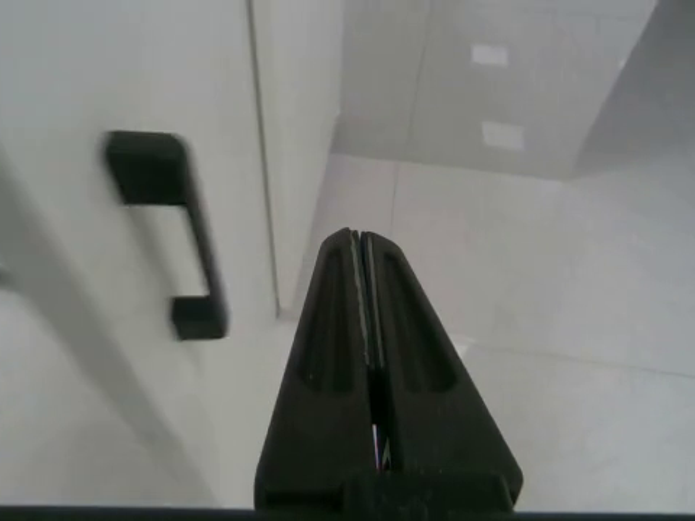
depth reading for pixel (7, 352) (cm):
83
pixel (355, 175) range from camera (cm):
119
pixel (508, 293) camera range (cm):
97
pixel (52, 381)/pixel (623, 196) closer to camera:
pixel (52, 381)
pixel (540, 216) depth (cm):
112
estimated depth of pixel (652, 472) (cm):
76
distance pixel (355, 175) to pixel (540, 216) (cm):
45
